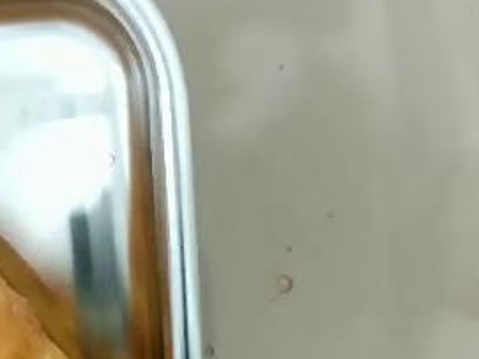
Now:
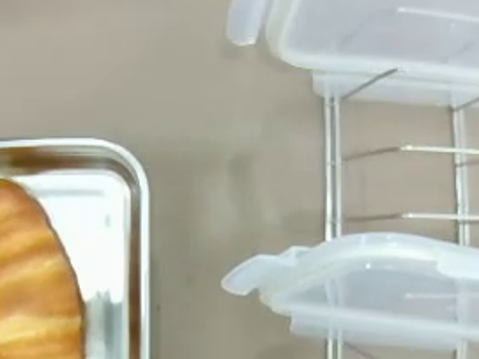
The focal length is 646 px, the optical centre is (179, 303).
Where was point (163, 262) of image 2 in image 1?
[222, 247]
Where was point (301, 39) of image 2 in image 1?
out of view
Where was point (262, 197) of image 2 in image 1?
[462, 81]
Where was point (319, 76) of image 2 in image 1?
out of view
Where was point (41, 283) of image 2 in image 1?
out of view
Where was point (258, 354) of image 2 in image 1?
out of view
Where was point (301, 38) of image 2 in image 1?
out of view
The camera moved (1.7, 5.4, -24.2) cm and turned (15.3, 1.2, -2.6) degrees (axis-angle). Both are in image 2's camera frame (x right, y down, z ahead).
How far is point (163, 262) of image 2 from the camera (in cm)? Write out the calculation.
Same point in image 1: (222, 247)
Lens distortion: small
Corrected for the turn = (222, 247) rotated by (-15.3, -1.2, 2.6) degrees = (207, 423)
Shift in y = 423 − 262 = 161 px
Pixels from centre = 423 − 303 = 120 px
Depth = (focal length × move down − pixels from centre × move ahead) ÷ shift = (646 × 5.4 − 120 × (-24.2)) ÷ 161 = (3488.4 − (-2904)) ÷ 161 = 6392.4 ÷ 161 = 39.7 cm
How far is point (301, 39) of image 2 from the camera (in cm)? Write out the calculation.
Same point in image 1: out of view, so can't triangulate
Depth by eye ≈ 32.7 cm
